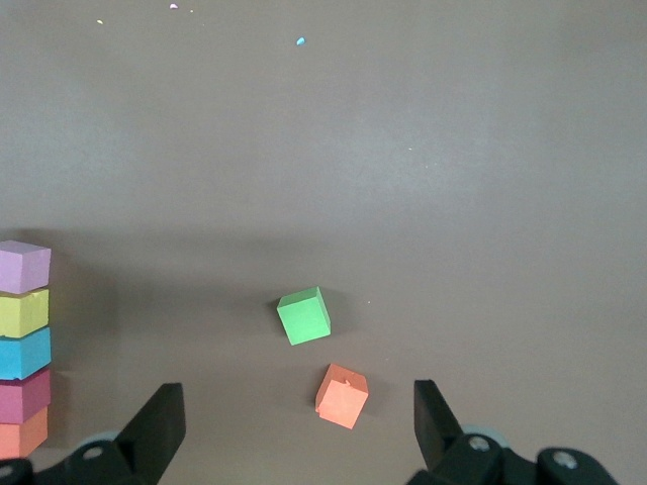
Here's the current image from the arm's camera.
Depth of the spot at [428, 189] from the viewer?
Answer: Looks like 58.9 centimeters.
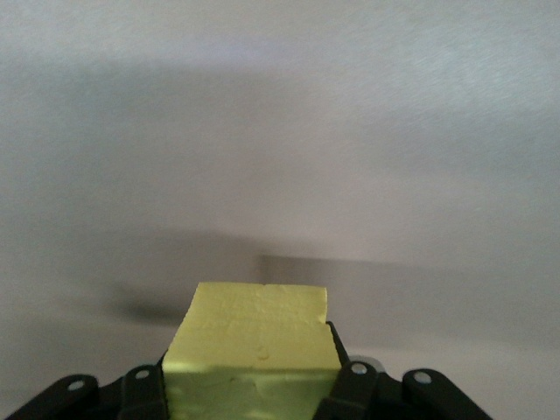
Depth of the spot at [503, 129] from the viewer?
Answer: Looks like 17.6 centimeters.
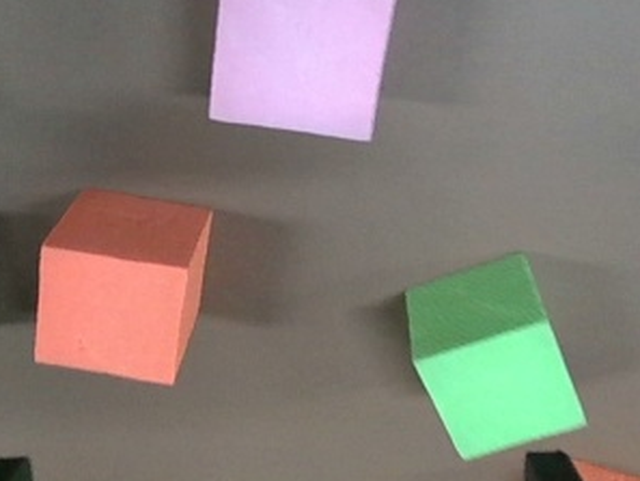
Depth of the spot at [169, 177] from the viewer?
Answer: Looks like 39.3 centimeters.
